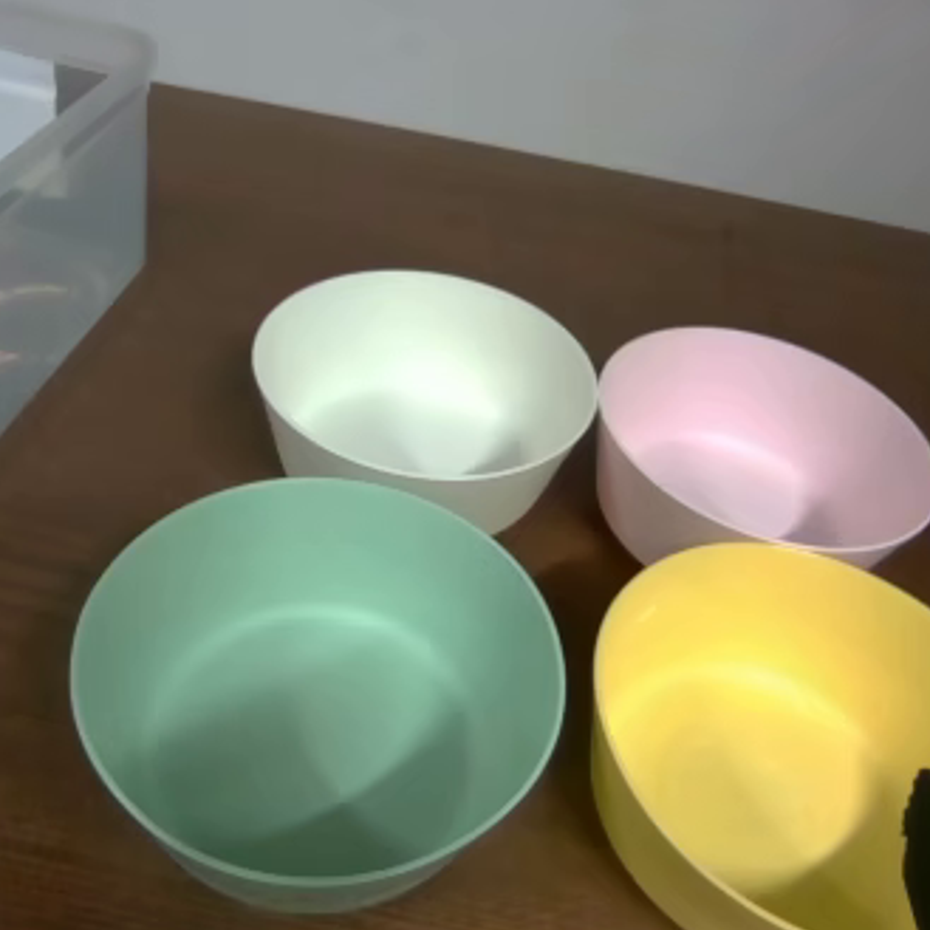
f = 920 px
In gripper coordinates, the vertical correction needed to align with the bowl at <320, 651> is 87 mm down.
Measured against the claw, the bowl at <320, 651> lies left.
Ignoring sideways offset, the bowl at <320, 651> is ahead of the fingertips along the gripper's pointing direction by 160 mm.
